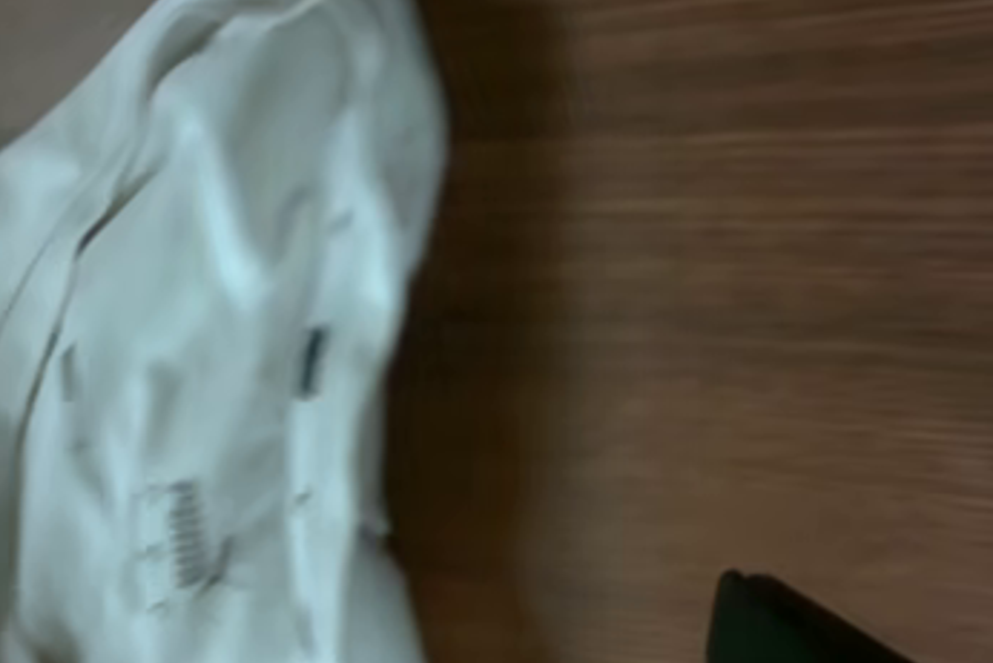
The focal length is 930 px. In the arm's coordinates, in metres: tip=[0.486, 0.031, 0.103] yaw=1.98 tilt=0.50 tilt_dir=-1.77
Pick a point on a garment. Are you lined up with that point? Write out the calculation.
Garment: at (41, 391)
Where the gripper would land: (586, 365)
Error right in the picture ≈ -0.118 m
Error up in the picture ≈ -0.012 m
Picture right, in the arm's axes = (cos(yaw), sin(yaw)) = (cos(1.98), sin(1.98)) = (-0.398, 0.917)
Picture up, in the arm's axes = (-sin(yaw), cos(yaw)) = (-0.917, -0.398)
Move = error right × picture right + error up × picture up = -0.118 × (-0.398, 0.917) + (-0.012) × (-0.917, -0.398) = (0.058, -0.103) m
Goal = tip + move = (0.486, 0.031) + (0.058, -0.103) = (0.544, -0.072) m
Length of the move = √(0.058² + (-0.103)²) = 0.118 m
Lined up (within 0.02 m)? 0.118 ≥ 0.02, so no
